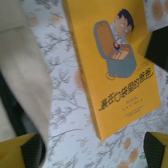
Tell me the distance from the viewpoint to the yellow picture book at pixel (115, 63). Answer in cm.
approximately 23.8 cm
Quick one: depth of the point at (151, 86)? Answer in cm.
approximately 28.1 cm
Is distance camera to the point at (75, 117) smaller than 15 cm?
no
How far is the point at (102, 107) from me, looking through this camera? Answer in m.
approximately 0.235 m
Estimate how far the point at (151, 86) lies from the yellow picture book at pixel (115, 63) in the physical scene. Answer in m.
approximately 0.095 m
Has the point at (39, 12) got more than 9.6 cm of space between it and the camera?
yes
